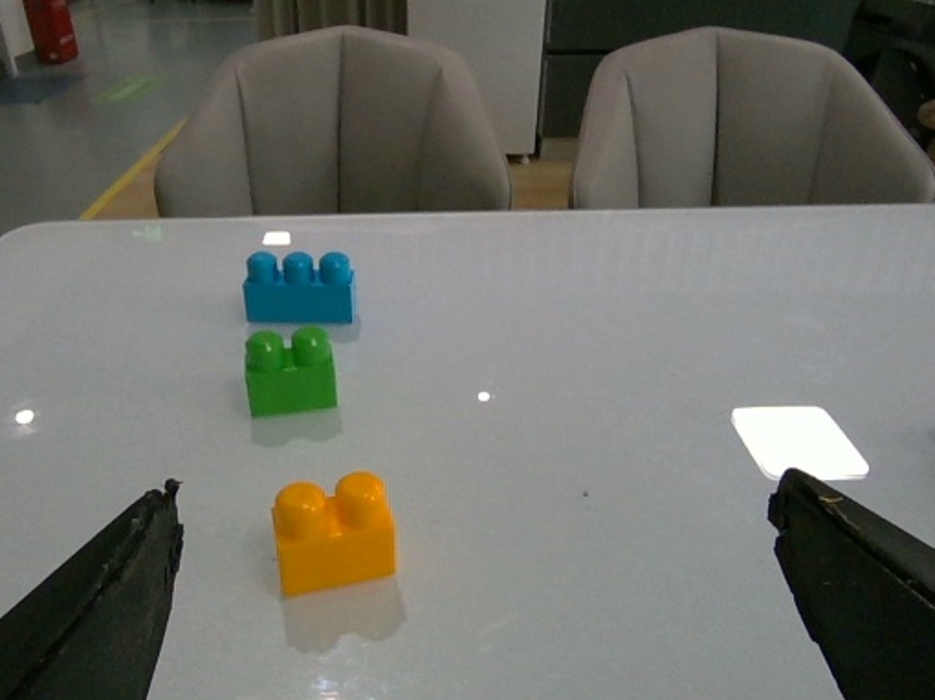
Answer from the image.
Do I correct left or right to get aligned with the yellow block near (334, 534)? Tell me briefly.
For the yellow block near (334, 534), it's left.
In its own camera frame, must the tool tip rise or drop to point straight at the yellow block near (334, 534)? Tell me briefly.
I'd say down.
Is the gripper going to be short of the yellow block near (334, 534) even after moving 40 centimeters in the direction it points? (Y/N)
N.
